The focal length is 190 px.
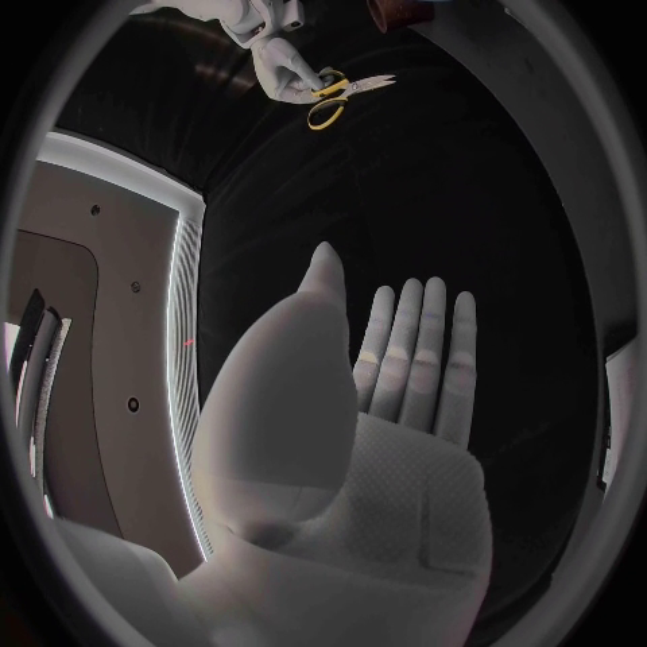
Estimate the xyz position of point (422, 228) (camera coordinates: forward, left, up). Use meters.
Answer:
(0.449, -0.274, 0.220)

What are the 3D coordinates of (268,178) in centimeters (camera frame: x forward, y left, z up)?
(81.2, 29.9, 61.3)

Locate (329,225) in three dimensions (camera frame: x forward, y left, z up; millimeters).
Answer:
(611, -12, 282)

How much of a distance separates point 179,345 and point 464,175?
1.689 m

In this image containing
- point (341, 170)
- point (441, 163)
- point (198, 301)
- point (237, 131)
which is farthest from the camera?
point (198, 301)

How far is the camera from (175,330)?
1.056m

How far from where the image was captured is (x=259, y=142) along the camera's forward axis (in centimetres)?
90.1

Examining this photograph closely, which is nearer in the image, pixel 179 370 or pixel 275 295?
pixel 275 295

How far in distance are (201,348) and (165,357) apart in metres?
0.278

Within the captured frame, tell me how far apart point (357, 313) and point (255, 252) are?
582mm

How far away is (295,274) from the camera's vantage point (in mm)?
685

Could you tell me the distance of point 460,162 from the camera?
0.380 meters

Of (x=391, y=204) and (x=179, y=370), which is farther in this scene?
(x=179, y=370)

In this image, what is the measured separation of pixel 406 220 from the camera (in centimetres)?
47.4

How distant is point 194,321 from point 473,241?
1606 mm

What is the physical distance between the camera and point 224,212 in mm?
1052

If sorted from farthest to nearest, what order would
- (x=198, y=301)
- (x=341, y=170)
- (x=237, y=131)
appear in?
(x=198, y=301)
(x=237, y=131)
(x=341, y=170)

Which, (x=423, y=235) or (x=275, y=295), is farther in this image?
(x=275, y=295)

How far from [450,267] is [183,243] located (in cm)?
167.5

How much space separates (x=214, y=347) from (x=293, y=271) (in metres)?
0.708

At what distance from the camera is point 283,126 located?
2.577 ft

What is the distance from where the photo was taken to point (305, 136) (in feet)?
2.277

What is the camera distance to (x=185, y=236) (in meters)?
1.143
